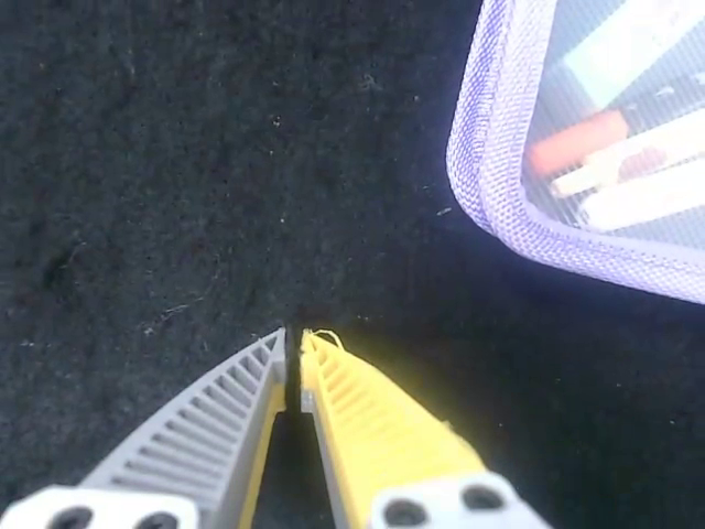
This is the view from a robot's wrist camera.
In camera coordinates, the surface at (300, 283) has a depth of 14.0cm.
The depth at the surface at (145, 216) is 14.0cm.
The depth at the surface at (498, 389) is 14.0cm.
The distance between the lens and the surface at (149, 175) is 14.1cm.
The surface at (252, 146) lies at roughly 14.2cm from the camera.
